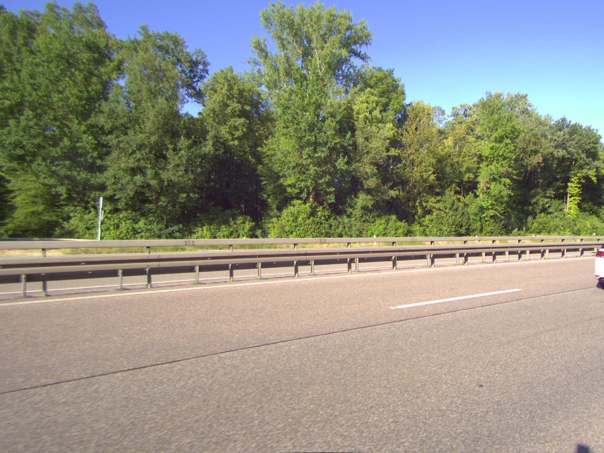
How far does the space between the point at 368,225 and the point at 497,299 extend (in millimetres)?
30550

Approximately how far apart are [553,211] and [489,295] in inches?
2357

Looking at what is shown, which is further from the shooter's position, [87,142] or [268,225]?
[268,225]

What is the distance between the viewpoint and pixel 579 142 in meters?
51.0

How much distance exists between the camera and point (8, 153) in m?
30.3

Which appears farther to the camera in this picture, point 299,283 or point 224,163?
point 224,163

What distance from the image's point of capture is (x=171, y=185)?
1244 inches

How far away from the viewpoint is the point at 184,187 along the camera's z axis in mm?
31723

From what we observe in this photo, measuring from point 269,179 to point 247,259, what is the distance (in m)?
33.0

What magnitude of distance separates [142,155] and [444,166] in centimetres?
4504

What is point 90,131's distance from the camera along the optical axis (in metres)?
31.0

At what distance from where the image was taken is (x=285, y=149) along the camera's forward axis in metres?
38.0

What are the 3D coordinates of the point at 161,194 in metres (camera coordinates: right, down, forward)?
(-12.63, -2.79, 34.39)

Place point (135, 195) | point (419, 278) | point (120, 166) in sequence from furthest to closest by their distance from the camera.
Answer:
1. point (135, 195)
2. point (120, 166)
3. point (419, 278)

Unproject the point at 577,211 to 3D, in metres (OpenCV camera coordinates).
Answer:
(48.00, -2.50, 61.92)

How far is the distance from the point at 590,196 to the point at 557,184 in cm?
1004

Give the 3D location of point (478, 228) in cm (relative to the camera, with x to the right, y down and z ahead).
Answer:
(2202, 19, 4499)

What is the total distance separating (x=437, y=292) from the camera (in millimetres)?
7904

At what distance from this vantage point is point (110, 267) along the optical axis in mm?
8364

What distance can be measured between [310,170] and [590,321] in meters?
31.7

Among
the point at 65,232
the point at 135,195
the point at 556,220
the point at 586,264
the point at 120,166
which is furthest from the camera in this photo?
the point at 556,220

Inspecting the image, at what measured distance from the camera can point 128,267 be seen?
8.51 meters
